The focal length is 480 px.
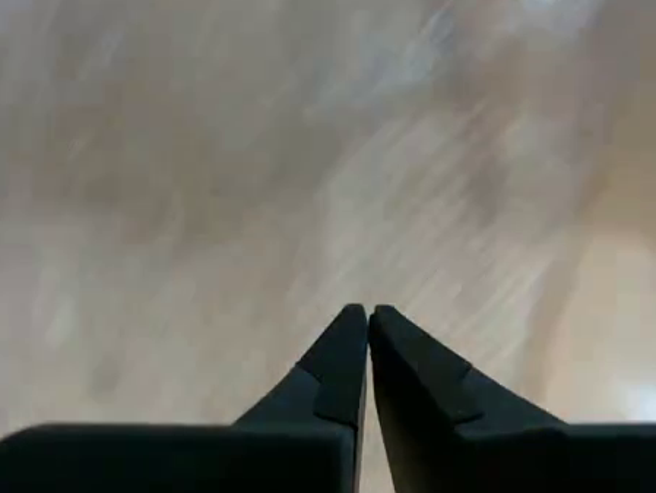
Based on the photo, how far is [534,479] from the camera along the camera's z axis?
0.125 ft

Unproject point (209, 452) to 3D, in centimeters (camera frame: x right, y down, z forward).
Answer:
(-0.9, 1.5, 3.5)

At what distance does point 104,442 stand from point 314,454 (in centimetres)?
1.6

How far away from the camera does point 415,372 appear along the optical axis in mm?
72

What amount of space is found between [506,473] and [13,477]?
41 millimetres

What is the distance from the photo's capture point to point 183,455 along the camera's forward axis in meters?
0.04

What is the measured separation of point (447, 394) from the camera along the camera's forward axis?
0.07 metres

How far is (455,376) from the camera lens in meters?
0.07

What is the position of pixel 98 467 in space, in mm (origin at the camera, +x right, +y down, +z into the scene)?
(-17, 17, 35)

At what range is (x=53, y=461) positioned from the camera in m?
0.04

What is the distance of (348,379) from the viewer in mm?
69

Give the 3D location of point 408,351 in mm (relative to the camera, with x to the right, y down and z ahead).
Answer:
(14, 18, 79)

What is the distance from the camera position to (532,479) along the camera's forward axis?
38 mm

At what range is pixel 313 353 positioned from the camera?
0.257 feet
